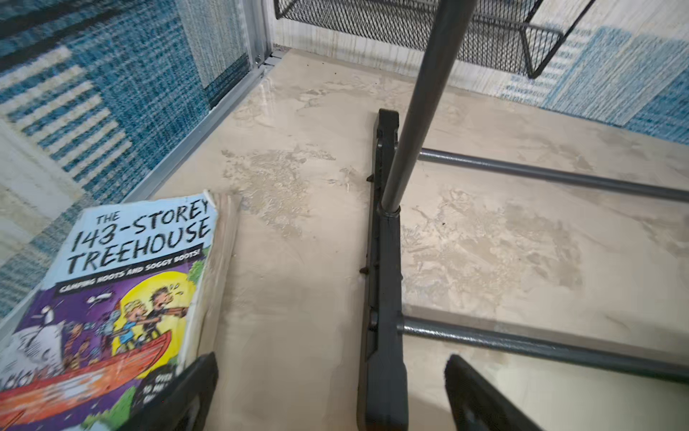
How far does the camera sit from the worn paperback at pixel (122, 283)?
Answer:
About 159 mm.
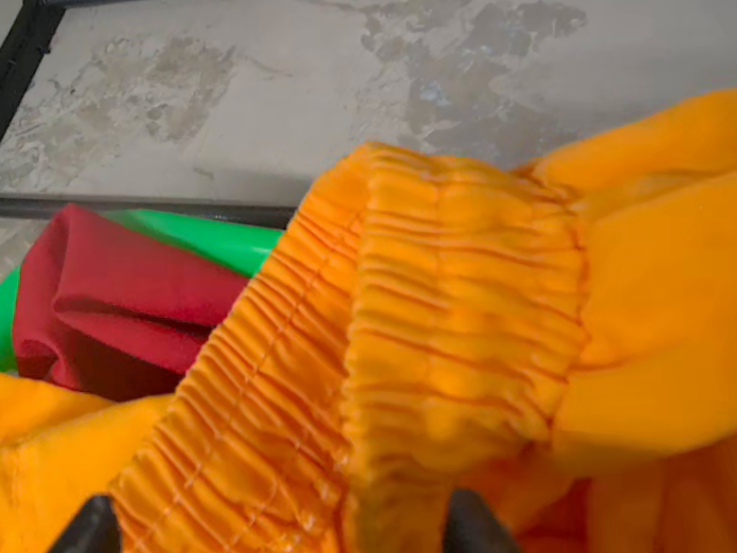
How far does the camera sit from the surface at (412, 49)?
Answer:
About 378 mm.
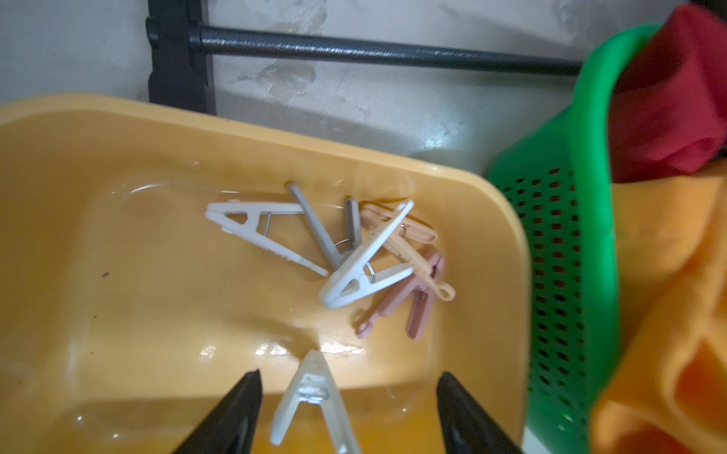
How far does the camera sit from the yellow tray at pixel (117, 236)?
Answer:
About 127 mm.
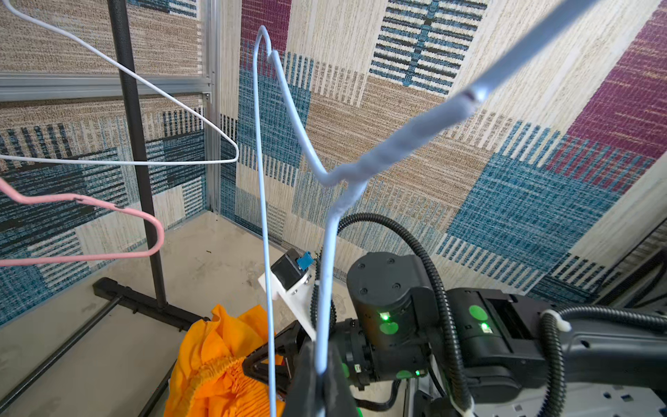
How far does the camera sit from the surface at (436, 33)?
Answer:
About 416 mm.
